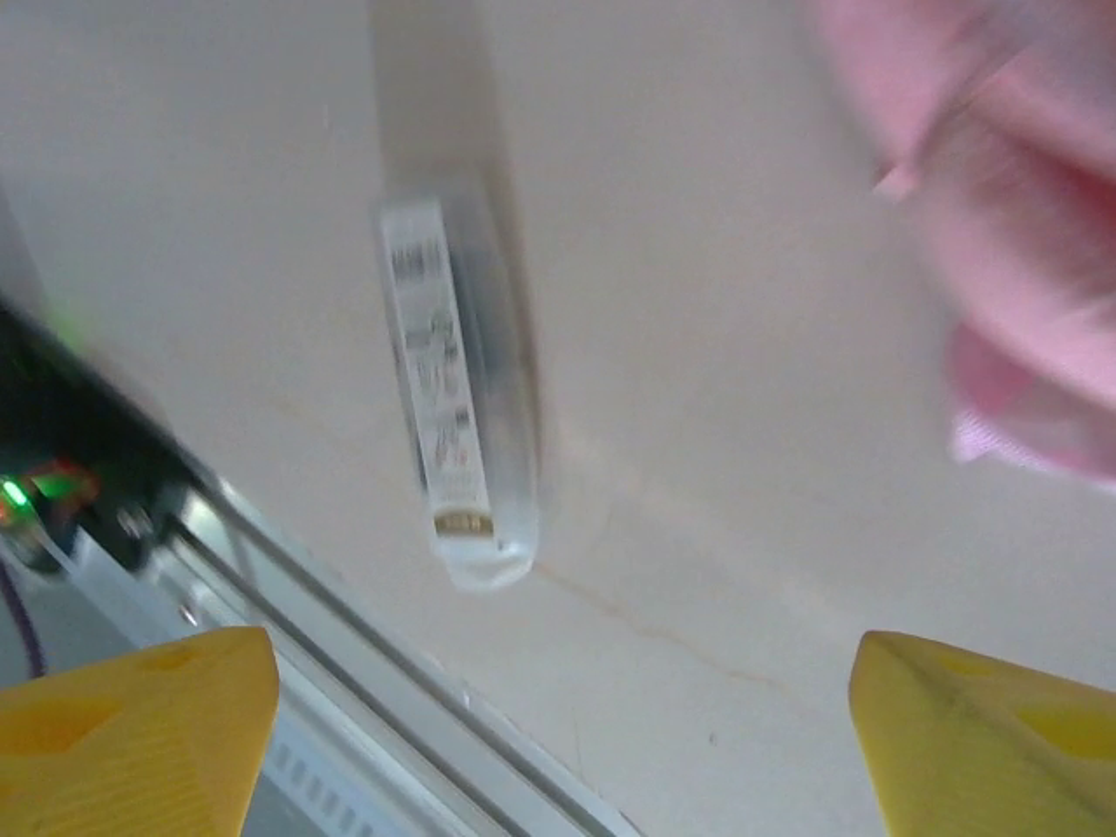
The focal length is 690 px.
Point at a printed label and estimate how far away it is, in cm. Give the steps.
Pixel: (424, 295)
Edge pixels: (409, 207), (463, 535)
Apparent span = sqrt((463 - 409)**2 + (535 - 207)**2) = 332 px
Real span ~ 11.2 cm
Depth = focal length * real span / apparent span = 690 * 11.2 / 332 = 23.3 cm
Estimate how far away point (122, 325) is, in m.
0.317
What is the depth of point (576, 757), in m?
0.256
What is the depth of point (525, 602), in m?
0.252
